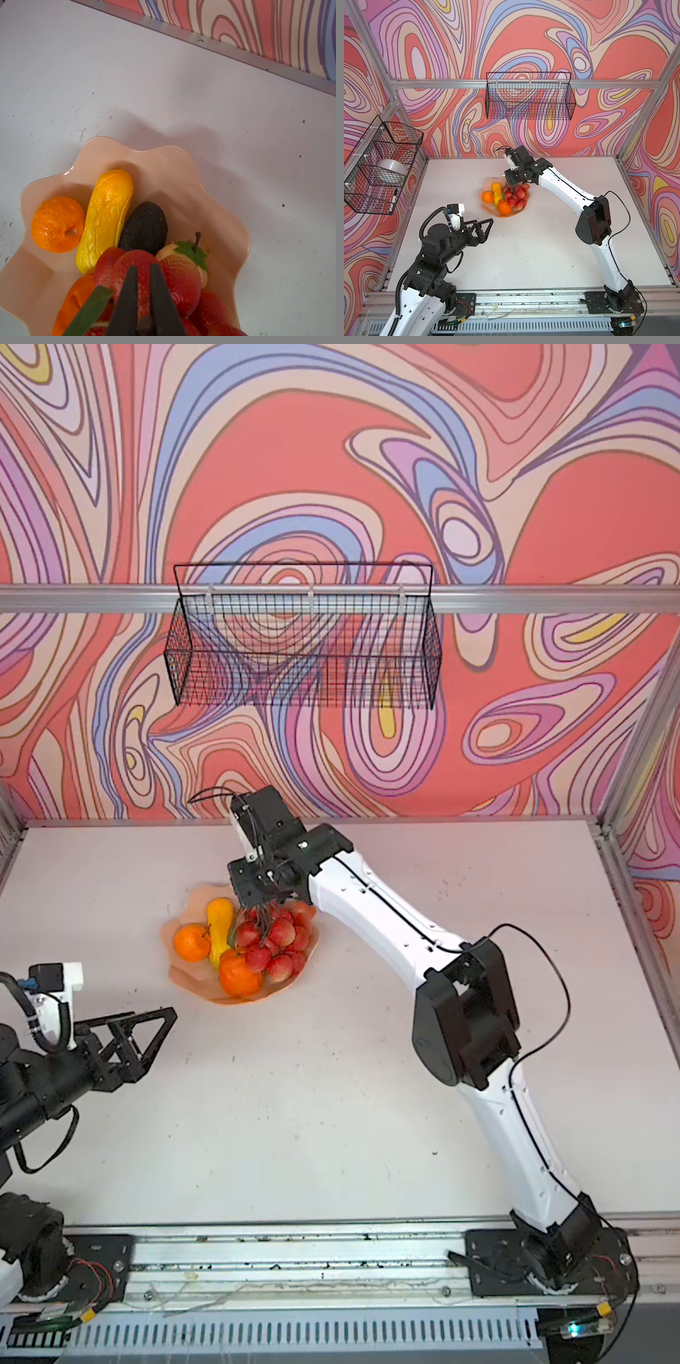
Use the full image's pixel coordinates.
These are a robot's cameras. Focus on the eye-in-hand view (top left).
Question: How far are you from the black avocado at x=144, y=227? Measure from the fingertips. Answer in meters. Round it. Number only.
Answer: 0.11

Question: Verify: TCP axis passes within 0.05 m of the peach-pink fruit bowl at x=159, y=165. (yes/no)
Answer: yes

Question: Side offset from my fingertips to the yellow elongated fruit at x=105, y=219, in meters? Round it. Number only. Count right as positive.
Answer: -0.04

Question: What distance along the pointing axis separates the jaws from the peach-pink fruit bowl at x=159, y=165, in meters? Round it. Number only.
Answer: 0.14

